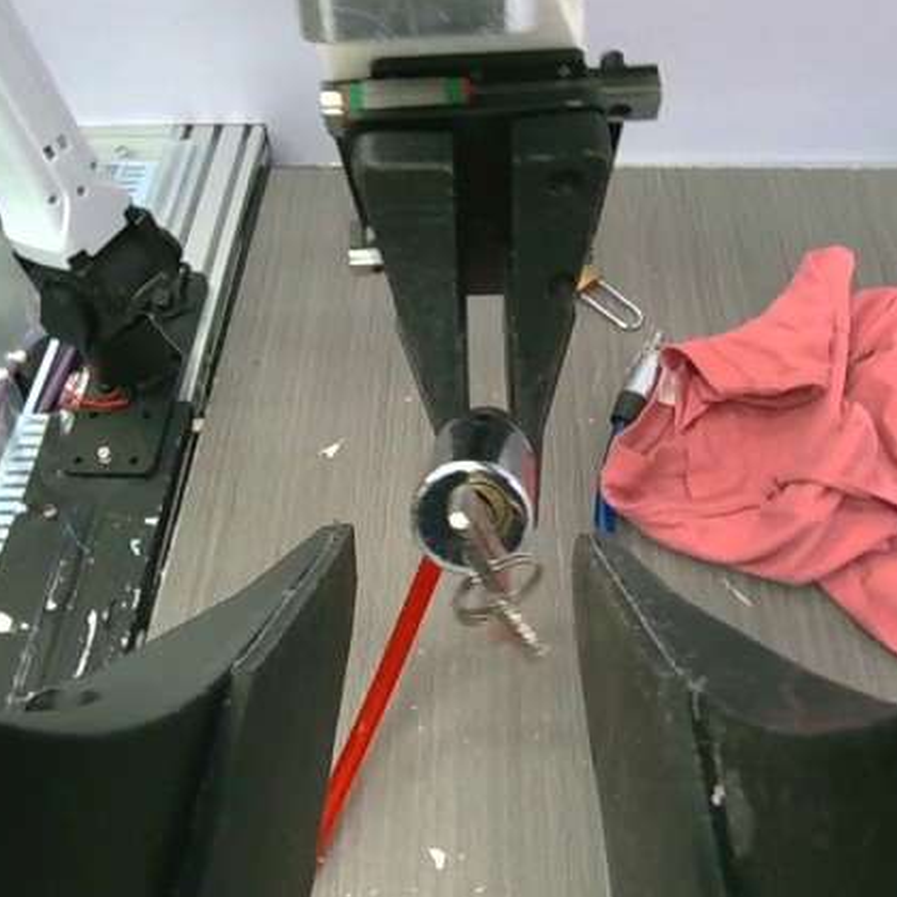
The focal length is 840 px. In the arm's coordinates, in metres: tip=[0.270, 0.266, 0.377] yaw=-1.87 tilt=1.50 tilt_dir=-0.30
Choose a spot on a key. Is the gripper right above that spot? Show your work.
Key: at (470, 515)
Spot straight below the gripper: (462, 571)
Offset right in the image ≈ 0.001 m
Offset up in the image ≈ 0.010 m
Image right, in the arm's axes = (cos(yaw), sin(yaw)) = (cos(-1.87), sin(-1.87)) = (-0.295, -0.956)
Image up, in the arm's axes = (-sin(yaw), cos(yaw)) = (0.956, -0.295)
Move = offset right × image right + offset up × image up = 0.001 × (-0.295, -0.956) + 0.010 × (0.956, -0.295) = (0.009, -0.004) m
Target = tip + move = (0.270, 0.266) + (0.009, -0.004) = (0.279, 0.262) m
Distance to move = √(0.009² + (-0.004)²) = 0.010 m
Lined up (within 0.02 m)? 0.010 < 0.02, so yes
